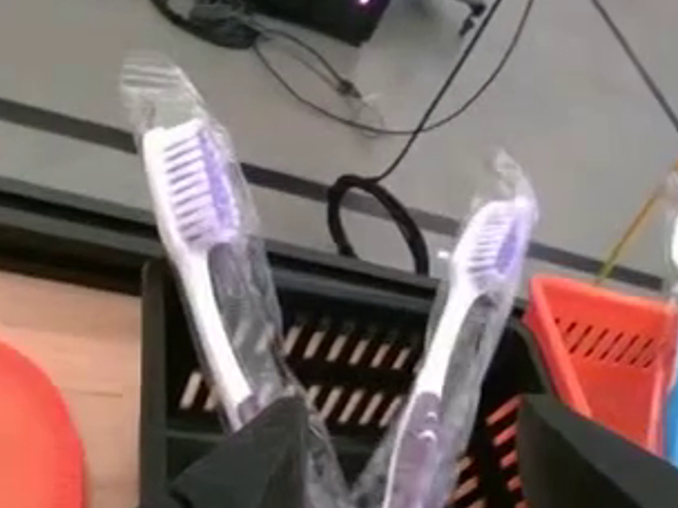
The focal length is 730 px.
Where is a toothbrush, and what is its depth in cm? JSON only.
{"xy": [487, 257], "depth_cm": 19.9}
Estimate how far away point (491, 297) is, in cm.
19.6
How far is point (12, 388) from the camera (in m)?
0.187
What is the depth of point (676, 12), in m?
4.488
